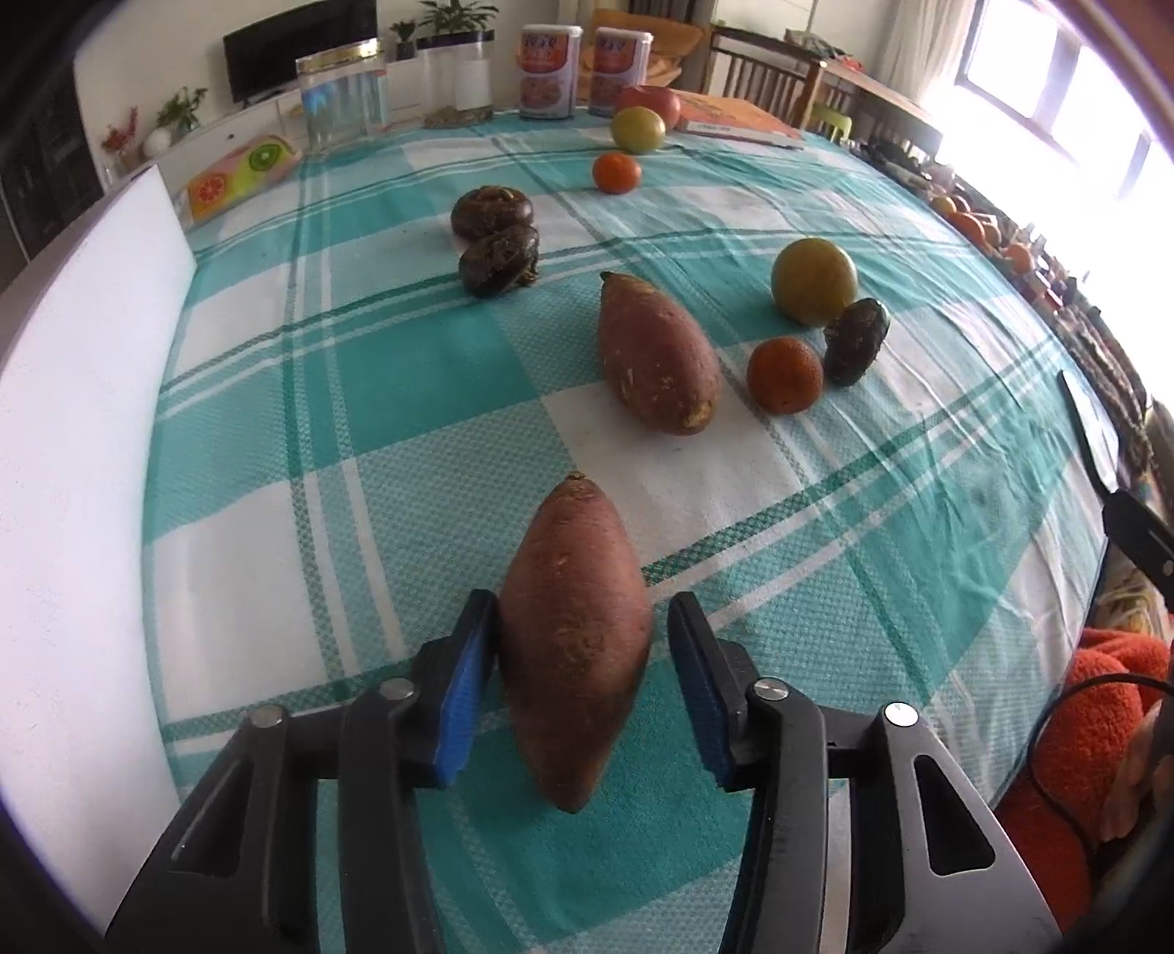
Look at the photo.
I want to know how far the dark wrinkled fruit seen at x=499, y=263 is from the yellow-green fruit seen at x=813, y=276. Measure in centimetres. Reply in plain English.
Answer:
roughly 15.1 centimetres
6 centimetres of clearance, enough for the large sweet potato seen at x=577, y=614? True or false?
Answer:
true
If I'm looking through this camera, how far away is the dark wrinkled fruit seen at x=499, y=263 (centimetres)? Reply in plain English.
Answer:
18.1 centimetres.
